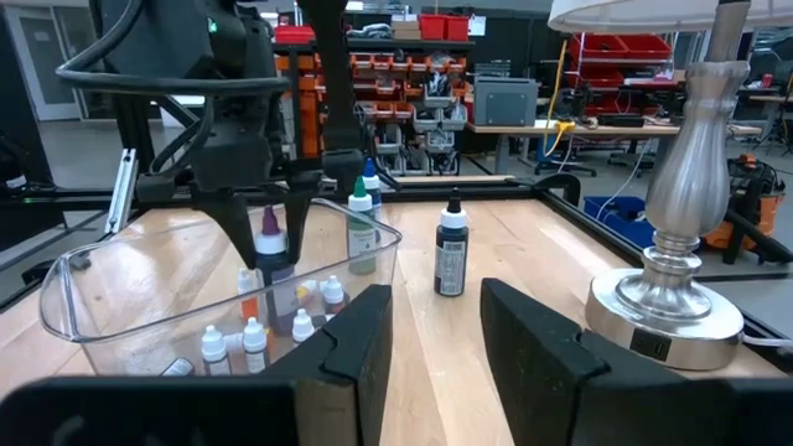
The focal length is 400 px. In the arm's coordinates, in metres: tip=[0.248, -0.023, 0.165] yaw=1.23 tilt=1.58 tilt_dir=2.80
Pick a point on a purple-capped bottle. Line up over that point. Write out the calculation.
Purple-capped bottle: at (270, 240)
Going straight down, the gripper lands: below the picture
Error right in the picture ~ -0.119 m
Error up in the picture ~ 0.224 m
Picture right, in the arm's axes = (cos(yaw), sin(yaw)) = (cos(1.23), sin(1.23)) = (0.334, 0.942)
Picture up, in the arm's axes = (-sin(yaw), cos(yaw)) = (-0.942, 0.334)
Move = error right * picture right + error up * picture up = -0.119 * (0.334, 0.942) + 0.224 * (-0.942, 0.334) = (-0.251, -0.037) m
Goal = tip + move = (0.248, -0.023) + (-0.251, -0.037) = (-0.003, -0.060) m
Length of the move = sqrt((-0.251)**2 + (-0.037)**2) = 0.254 m
Lined up already (within 0.02 m)? 0.254 >= 0.02, so no
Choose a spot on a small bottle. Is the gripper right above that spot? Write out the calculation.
Small bottle: at (452, 228)
Going straight down, the gripper lands: below the picture
Error right in the picture ~ 0.048 m
Error up in the picture ~ 0.291 m
Picture right, in the arm's axes = (cos(yaw), sin(yaw)) = (cos(1.23), sin(1.23)) = (0.334, 0.942)
Picture up, in the arm's axes = (-sin(yaw), cos(yaw)) = (-0.942, 0.334)
Move = error right * picture right + error up * picture up = 0.048 * (0.334, 0.942) + 0.291 * (-0.942, 0.334) = (-0.258, 0.142) m
Goal = tip + move = (0.248, -0.023) + (-0.258, 0.142) = (-0.010, 0.119) m
Length of the move = sqrt((-0.258)**2 + 0.142**2) = 0.294 m
Lined up (within 0.02 m)? 0.294 >= 0.02, so no
